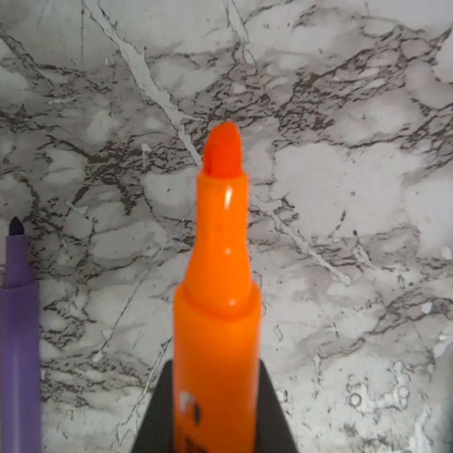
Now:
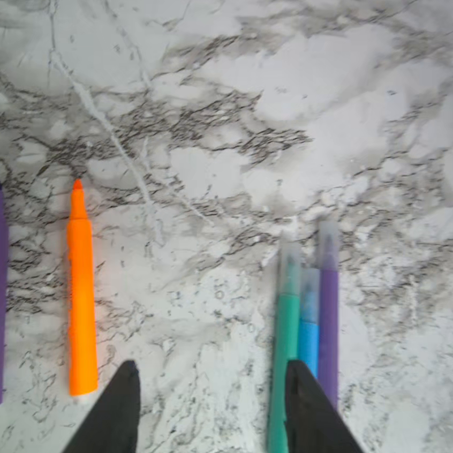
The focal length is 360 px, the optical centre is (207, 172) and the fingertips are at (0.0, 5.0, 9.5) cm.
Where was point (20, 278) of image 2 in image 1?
[59, 356]
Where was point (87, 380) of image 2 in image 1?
out of view
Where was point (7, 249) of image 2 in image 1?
[39, 317]
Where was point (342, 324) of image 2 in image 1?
out of view
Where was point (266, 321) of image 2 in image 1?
[435, 448]
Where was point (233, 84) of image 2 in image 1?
[396, 14]
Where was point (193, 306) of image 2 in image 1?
[309, 415]
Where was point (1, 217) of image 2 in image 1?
[24, 274]
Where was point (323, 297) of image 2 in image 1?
out of view
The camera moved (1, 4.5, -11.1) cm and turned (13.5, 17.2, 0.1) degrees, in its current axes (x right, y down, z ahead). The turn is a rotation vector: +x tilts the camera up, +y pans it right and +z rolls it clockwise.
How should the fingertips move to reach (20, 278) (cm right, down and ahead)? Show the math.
Match in image 1: (59, 356)
Lens distortion: small
With the camera's turn undone = (59, 356) rotated by (-13.5, -17.2, -0.1) degrees = (-141, 544)
Shift in y = 544 - 278 = 266 px
Pixels from centre = 544 - 172 = 372 px
Depth = (focal length · move down - pixels from centre · move ahead) / shift = (360 · 4.5 - 372 · (-11.1)) / 266 = (1620 - (-4129.2)) / 266 = 5749.2 / 266 = 21.6 cm
Right of the camera ≈ -11.3 cm
Down from the camera ≈ 5.9 cm
Offset = (right, down, depth) - fingertips = (-11.3, 5.9, 21.6) - (0.0, 5.0, 9.5) = (-11.3, 0.9, 12.1) cm
Between the fingers? no
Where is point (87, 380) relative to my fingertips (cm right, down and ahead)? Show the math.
Match in image 1: out of view, so can't triangulate
Estimated depth ≈ 20.3 cm
Right of the camera ≈ -6.9 cm
Down from the camera ≈ 11.0 cm
Offset = (right, down, depth) - fingertips = (-6.9, 11.0, 20.3) - (0.0, 5.0, 9.5) = (-6.9, 6.0, 10.8) cm
Between the fingers? no
